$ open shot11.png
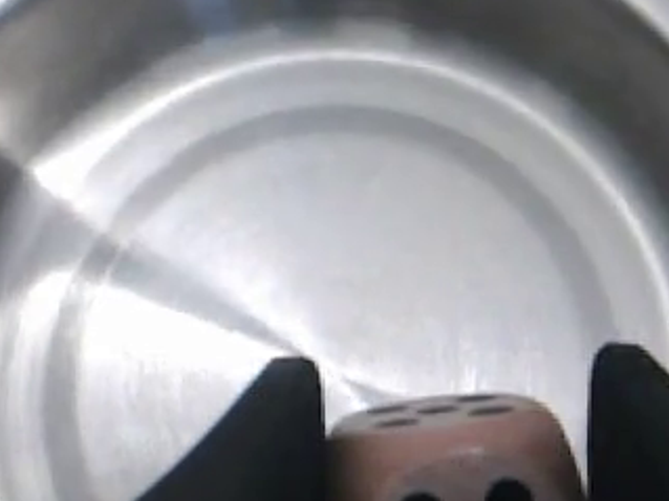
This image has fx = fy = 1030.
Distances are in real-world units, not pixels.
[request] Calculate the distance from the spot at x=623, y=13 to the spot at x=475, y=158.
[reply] 1.9 in
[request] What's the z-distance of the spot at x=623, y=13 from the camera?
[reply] 7.2 in
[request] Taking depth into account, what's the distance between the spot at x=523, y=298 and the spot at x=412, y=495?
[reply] 4.2 in
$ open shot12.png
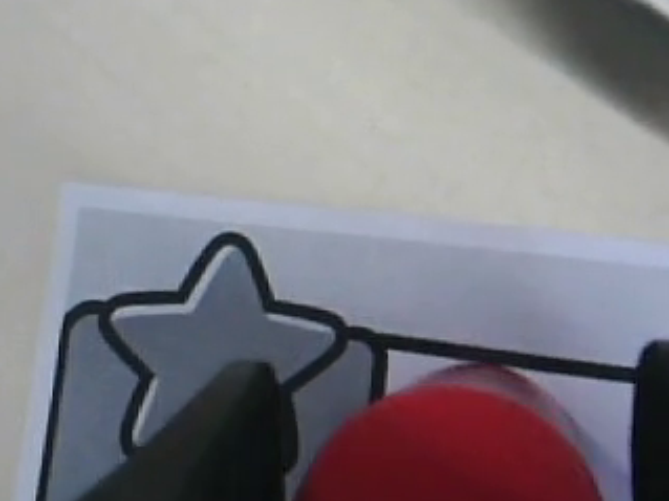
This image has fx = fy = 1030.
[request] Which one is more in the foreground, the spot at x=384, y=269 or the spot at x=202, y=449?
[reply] the spot at x=202, y=449
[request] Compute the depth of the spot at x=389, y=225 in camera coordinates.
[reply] 6.6 in
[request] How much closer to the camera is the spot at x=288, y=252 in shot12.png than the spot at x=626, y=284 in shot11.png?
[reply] 1.5 in
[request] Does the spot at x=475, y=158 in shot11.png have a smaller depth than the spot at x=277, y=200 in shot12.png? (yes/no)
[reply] no
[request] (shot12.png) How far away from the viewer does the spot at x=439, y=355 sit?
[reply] 6.5 in
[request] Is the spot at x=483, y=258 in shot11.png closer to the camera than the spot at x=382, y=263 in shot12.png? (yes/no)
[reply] no
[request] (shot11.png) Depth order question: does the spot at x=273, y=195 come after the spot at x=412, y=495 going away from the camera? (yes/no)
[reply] yes
